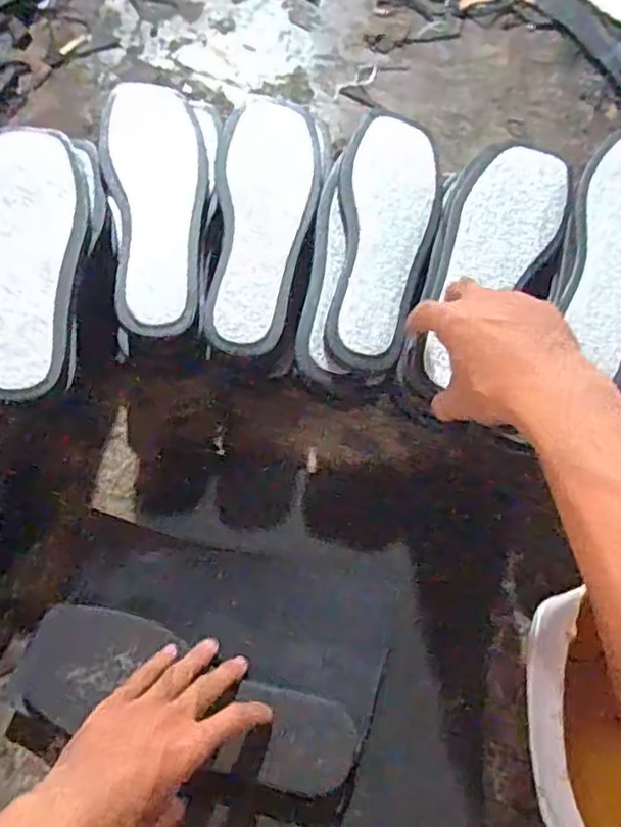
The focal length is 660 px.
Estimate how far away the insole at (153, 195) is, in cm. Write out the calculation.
Endpoints: (153, 84), (153, 338)
Actual size: about 21.4 cm
Size in pixels = 338 - 84 = 254 px
Depth = focal length * actual size / size in pixels = 660 * 21.4 / 254 = 55.6 cm
